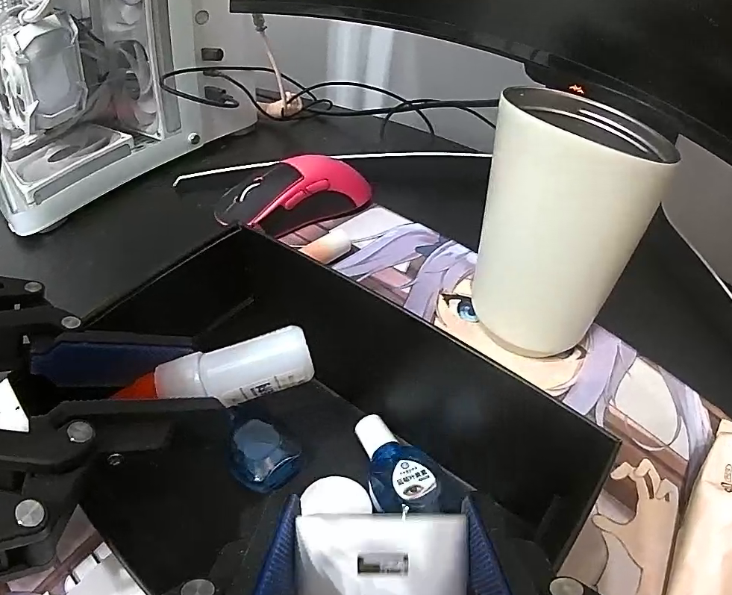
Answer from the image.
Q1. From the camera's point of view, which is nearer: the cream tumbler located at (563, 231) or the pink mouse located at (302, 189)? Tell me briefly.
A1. That would be the cream tumbler.

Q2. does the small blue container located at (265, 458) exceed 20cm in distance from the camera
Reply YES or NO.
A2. NO.

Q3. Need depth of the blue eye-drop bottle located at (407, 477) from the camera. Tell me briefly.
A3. Estimated at 16.2cm.

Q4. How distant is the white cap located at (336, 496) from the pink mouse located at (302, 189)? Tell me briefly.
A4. 20.7cm

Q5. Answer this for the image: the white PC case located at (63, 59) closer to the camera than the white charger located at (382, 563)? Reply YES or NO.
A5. NO.

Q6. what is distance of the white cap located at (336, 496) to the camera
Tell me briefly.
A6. Looks like 16.8cm.

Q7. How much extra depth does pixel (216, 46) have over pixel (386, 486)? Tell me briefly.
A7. That's about 22.1cm.

